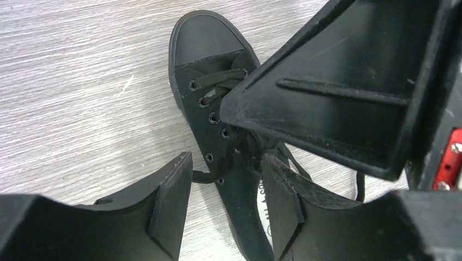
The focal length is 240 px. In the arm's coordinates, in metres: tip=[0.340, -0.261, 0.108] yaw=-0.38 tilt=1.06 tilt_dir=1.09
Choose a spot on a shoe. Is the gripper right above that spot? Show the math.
Shoe: at (212, 57)
Where the gripper would land: (217, 163)
Offset right in the image ≈ -0.006 m
Offset up in the image ≈ 0.090 m
Image right, in the arm's axes = (cos(yaw), sin(yaw)) = (cos(-0.38), sin(-0.38)) = (0.929, -0.371)
Image up, in the arm's axes = (-sin(yaw), cos(yaw)) = (0.371, 0.929)
Move = offset right × image right + offset up × image up = -0.006 × (0.929, -0.371) + 0.090 × (0.371, 0.929) = (0.028, 0.086) m
Target = tip + move = (0.340, -0.261) + (0.028, 0.086) = (0.368, -0.175) m
Distance to move = √(0.028² + 0.086²) = 0.090 m
Lined up (within 0.02 m)? 0.090 ≥ 0.02, so no
